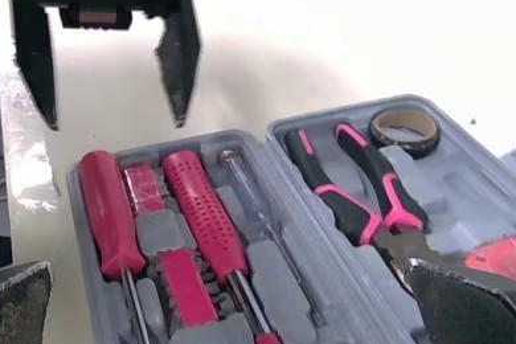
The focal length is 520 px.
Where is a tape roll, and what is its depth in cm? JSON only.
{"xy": [405, 127], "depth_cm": 33.1}
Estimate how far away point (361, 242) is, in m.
0.267
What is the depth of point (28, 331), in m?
0.089
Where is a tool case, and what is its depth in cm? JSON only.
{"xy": [480, 199], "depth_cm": 28.3}
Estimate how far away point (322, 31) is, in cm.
45.4
